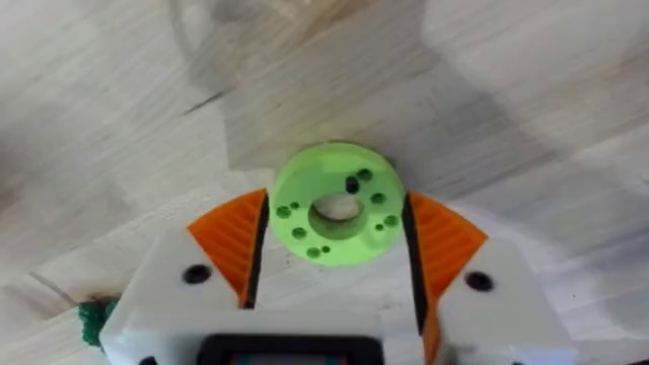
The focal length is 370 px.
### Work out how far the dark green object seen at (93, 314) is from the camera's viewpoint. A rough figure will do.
Roughly 0.30m.

